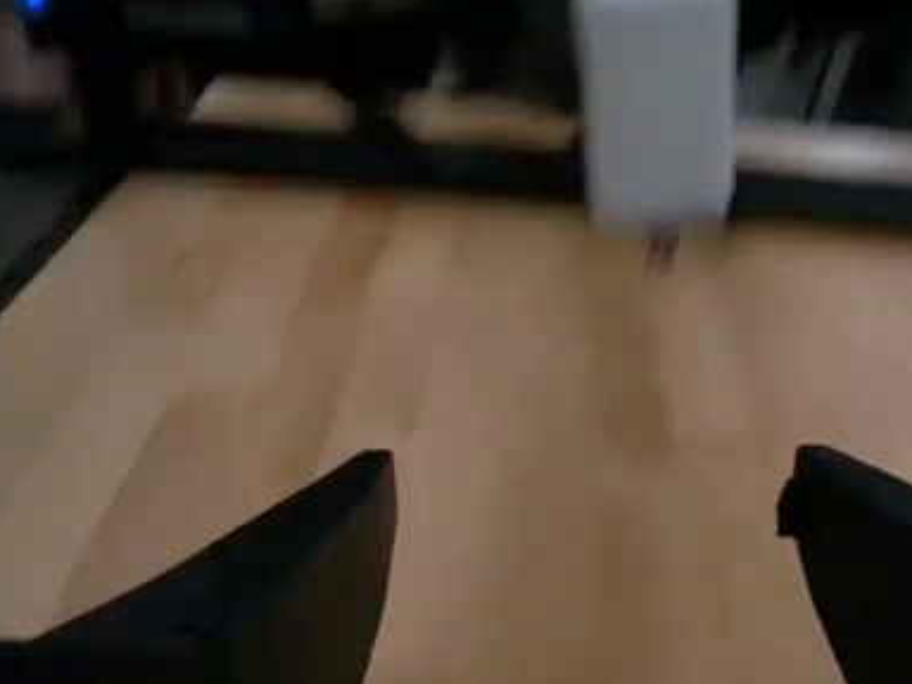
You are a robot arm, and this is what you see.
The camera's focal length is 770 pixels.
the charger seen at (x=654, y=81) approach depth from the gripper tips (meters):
0.055
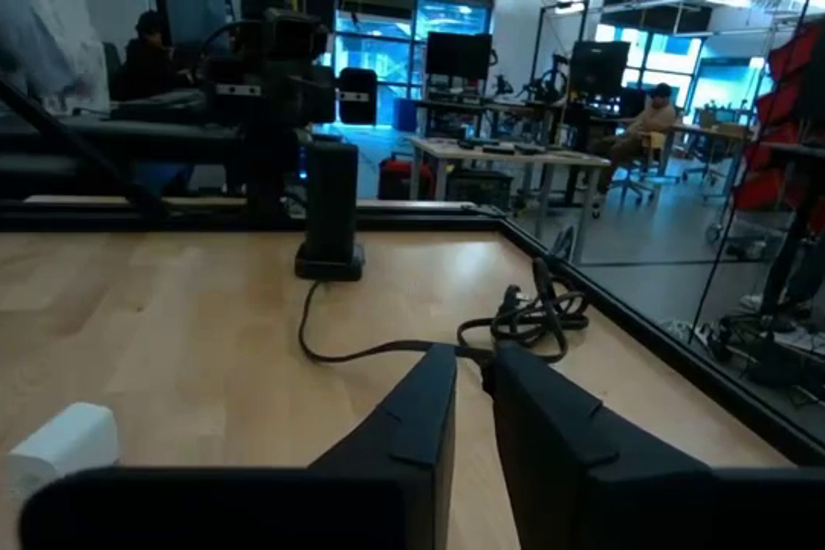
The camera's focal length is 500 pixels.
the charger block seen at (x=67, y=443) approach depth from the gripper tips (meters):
0.114
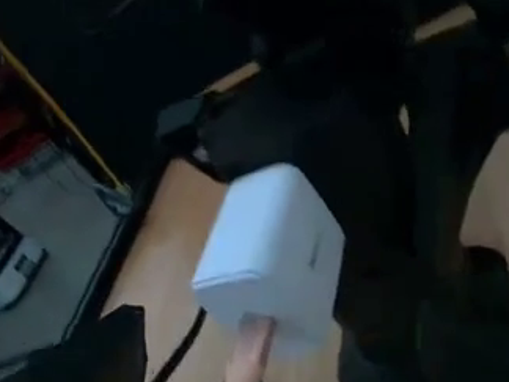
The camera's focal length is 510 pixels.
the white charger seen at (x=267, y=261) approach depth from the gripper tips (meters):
0.030
